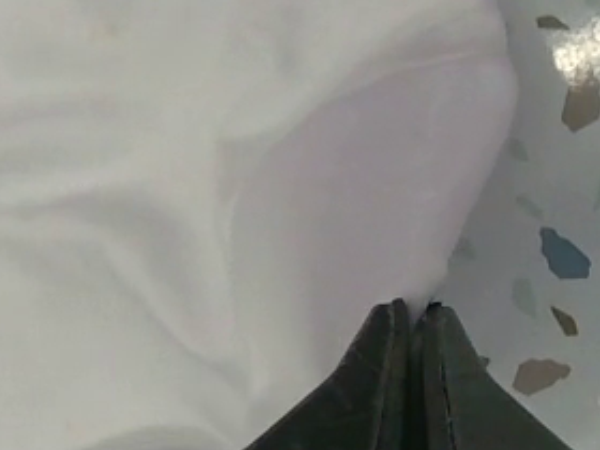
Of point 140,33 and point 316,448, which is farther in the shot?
point 140,33

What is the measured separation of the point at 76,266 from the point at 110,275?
0.016 meters

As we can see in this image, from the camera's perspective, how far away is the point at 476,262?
0.957 feet

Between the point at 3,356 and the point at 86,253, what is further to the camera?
the point at 3,356

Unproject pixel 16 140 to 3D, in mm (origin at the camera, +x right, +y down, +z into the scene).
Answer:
(-111, -34, 354)

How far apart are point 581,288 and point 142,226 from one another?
16.8cm

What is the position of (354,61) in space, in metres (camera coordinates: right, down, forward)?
(0.018, -0.051, 0.265)

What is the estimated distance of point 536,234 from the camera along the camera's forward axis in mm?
281

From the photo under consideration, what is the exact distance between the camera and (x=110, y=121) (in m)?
0.333

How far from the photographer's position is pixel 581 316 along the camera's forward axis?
0.279 meters

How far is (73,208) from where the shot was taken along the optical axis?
350mm

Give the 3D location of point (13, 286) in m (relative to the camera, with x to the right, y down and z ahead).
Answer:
(-0.118, 0.026, 0.372)

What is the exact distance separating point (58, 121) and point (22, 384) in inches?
4.60

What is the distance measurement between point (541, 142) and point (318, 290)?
0.108 m

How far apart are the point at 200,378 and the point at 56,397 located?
7.1 centimetres

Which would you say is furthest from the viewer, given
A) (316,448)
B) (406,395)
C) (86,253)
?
(86,253)

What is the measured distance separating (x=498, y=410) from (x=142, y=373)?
0.275 m

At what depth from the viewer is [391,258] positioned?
20.1 cm

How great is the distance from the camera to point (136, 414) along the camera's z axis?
1.174 ft

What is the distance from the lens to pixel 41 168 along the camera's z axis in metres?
0.352

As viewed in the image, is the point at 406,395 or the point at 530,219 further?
the point at 530,219

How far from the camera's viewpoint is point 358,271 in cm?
20.6

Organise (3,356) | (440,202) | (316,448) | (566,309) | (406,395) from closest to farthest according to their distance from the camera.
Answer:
1. (316,448)
2. (406,395)
3. (440,202)
4. (566,309)
5. (3,356)
